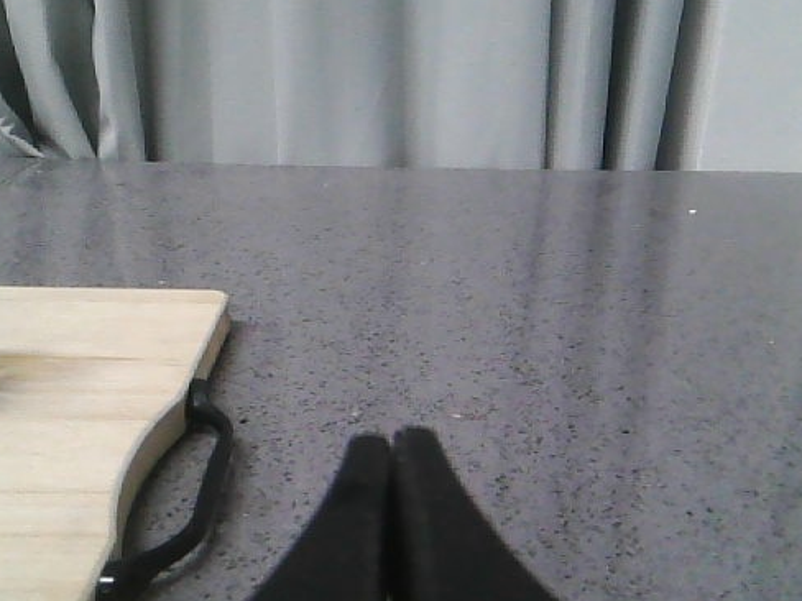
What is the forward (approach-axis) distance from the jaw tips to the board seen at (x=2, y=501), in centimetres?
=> 10.0
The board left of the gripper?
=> yes
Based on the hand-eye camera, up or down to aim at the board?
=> down
